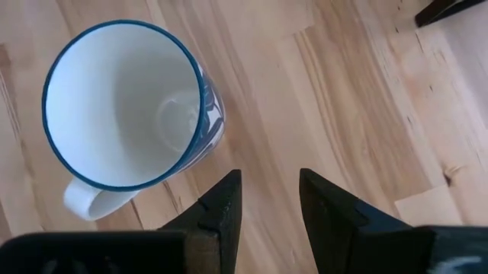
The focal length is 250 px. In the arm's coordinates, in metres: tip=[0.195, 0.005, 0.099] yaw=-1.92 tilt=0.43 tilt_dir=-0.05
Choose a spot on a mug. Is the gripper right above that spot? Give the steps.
Mug: at (134, 115)
Where the gripper would land: (276, 165)
Offset right in the image ≈ -0.108 m
Offset up in the image ≈ 0.039 m
Image right, in the arm's axes = (cos(yaw), sin(yaw)) = (cos(-1.92), sin(-1.92)) = (-0.342, -0.940)
Image up, in the arm's axes = (-sin(yaw), cos(yaw)) = (0.940, -0.342)
Move = offset right * image right + offset up * image up = -0.108 * (-0.342, -0.940) + 0.039 * (0.940, -0.342) = (0.074, 0.088) m
Target = tip + move = (0.195, 0.005) + (0.074, 0.088) = (0.269, 0.093) m
Length of the move = sqrt(0.074^2 + 0.088^2) = 0.115 m
Lined up (within 0.02 m)? 0.115 >= 0.02, so no
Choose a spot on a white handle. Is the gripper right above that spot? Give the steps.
White handle: at (92, 202)
Where the gripper would land: (276, 165)
Offset right in the image ≈ -0.098 m
Offset up in the image ≈ -0.017 m
Image right, in the arm's axes = (cos(yaw), sin(yaw)) = (cos(-1.92), sin(-1.92)) = (-0.342, -0.940)
Image up, in the arm's axes = (-sin(yaw), cos(yaw)) = (0.940, -0.342)
Move = offset right * image right + offset up * image up = -0.098 * (-0.342, -0.940) + (-0.017) * (0.940, -0.342) = (0.018, 0.098) m
Target = tip + move = (0.195, 0.005) + (0.018, 0.098) = (0.213, 0.103) m
Length of the move = sqrt(0.018^2 + 0.098^2) = 0.100 m
Lined up (within 0.02 m)? 0.100 >= 0.02, so no
